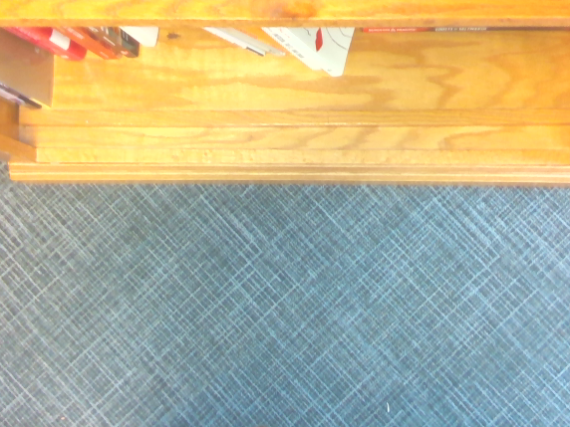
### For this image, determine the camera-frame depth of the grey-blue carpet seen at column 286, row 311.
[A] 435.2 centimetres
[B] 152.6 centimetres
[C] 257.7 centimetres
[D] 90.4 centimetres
[D]

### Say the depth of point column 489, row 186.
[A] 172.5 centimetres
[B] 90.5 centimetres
[B]

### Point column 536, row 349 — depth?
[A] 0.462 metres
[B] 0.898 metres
[B]

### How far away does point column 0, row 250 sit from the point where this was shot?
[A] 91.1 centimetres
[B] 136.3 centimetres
[A]

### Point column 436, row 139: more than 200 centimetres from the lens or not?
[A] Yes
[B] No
[B]

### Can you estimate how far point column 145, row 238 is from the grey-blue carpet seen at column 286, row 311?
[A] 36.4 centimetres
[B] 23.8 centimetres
[B]

